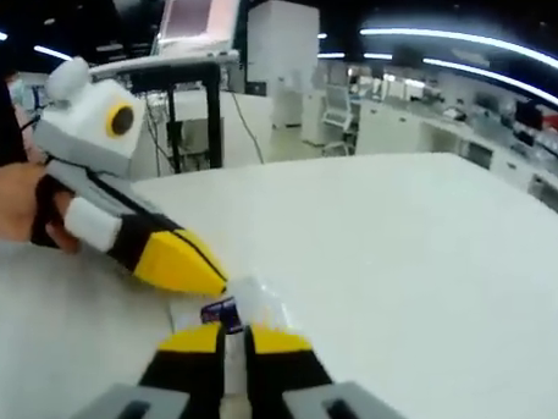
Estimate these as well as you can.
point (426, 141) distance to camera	219 centimeters.
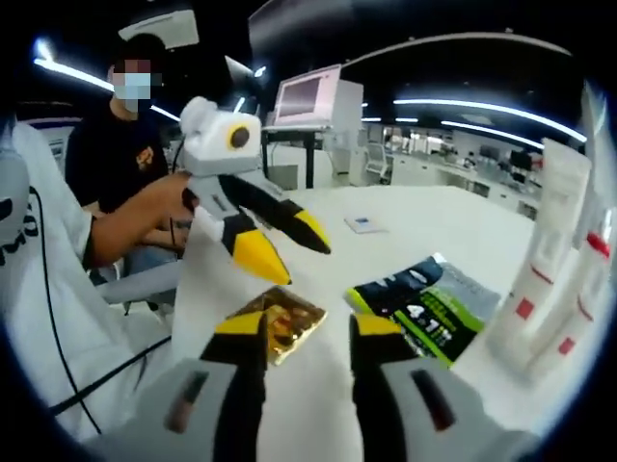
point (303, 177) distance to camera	206 centimeters.
